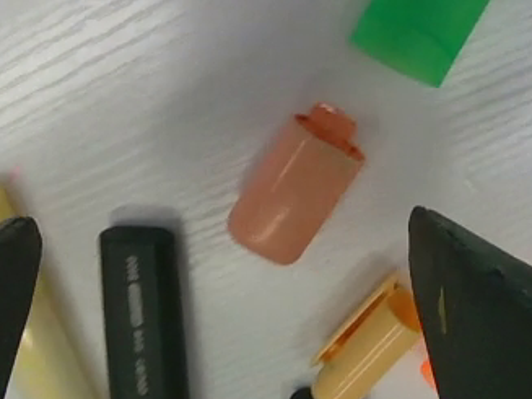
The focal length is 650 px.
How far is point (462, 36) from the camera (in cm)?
15.8
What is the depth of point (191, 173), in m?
0.192
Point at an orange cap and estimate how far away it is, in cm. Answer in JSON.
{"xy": [314, 160], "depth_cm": 16.8}
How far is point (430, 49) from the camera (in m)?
0.158
